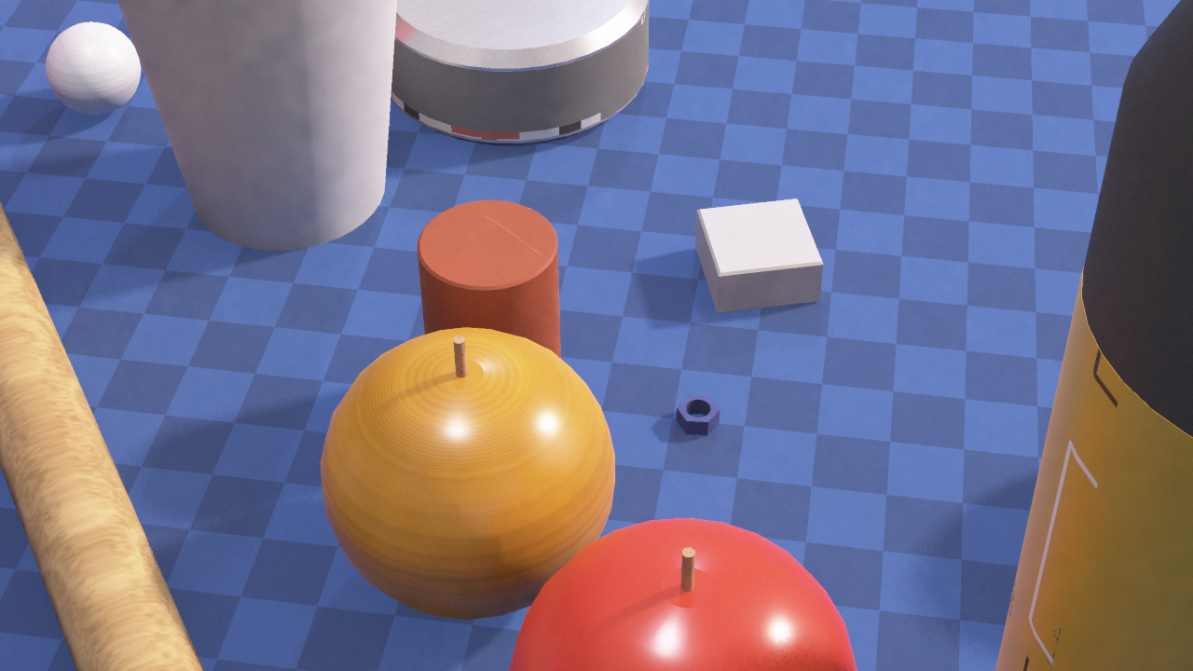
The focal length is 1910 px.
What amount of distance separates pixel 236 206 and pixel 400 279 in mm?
50

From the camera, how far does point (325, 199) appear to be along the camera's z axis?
534 mm

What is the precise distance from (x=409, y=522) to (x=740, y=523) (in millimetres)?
96

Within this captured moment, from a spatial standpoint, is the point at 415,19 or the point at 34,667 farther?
the point at 415,19

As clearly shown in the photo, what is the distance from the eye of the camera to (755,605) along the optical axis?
365 mm

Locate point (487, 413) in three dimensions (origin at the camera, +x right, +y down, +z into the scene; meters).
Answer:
(-0.023, 0.017, 0.409)

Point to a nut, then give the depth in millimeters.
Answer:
(697,407), 493 millimeters

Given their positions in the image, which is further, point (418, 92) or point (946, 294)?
point (418, 92)

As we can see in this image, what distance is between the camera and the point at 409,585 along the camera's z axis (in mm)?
416

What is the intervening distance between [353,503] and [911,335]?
176mm

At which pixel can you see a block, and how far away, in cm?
(758, 255), 51.9 cm

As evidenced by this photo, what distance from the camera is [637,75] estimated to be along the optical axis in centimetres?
58.9

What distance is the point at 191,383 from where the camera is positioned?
0.504m

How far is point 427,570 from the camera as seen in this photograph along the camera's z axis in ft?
1.346

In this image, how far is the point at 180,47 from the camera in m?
0.490

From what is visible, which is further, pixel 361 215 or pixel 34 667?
pixel 361 215

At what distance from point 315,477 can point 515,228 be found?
3.19 inches

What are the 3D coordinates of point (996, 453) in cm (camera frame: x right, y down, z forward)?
(10.1, 3.0, 48.3)

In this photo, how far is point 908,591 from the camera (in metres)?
0.450
